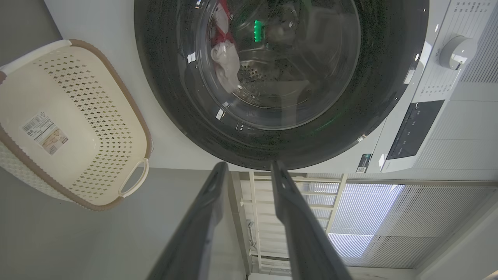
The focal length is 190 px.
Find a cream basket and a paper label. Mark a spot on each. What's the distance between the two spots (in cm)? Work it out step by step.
Cream basket: pixel (75, 137), depth ≈ 44.9 cm
Paper label: pixel (42, 130), depth ≈ 37.8 cm
Offset across the image ≈ 1.4 cm
Depth offset = 44.9 − 37.8 = 7.1 cm
Distance = √(offset across the image² + depth offset²) = √(1.4² + 7.1²) = 7.2 cm
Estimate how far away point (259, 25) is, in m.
0.40
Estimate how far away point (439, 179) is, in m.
1.65
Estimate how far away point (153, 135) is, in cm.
51.8
